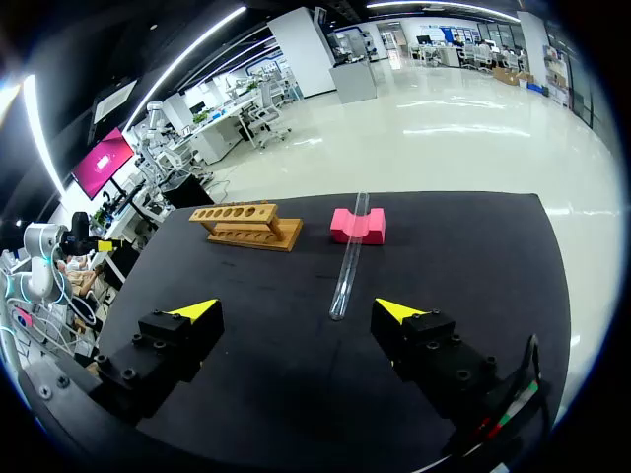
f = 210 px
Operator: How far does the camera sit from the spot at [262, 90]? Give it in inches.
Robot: ~110.2 inches
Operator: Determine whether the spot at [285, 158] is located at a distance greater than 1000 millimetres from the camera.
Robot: yes
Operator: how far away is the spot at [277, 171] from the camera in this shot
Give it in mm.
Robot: ~2374 millimetres
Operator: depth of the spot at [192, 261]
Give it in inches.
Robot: ~18.0 inches
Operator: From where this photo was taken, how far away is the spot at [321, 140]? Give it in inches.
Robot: ~99.8 inches
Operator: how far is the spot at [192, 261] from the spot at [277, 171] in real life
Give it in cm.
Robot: ~206.0 centimetres
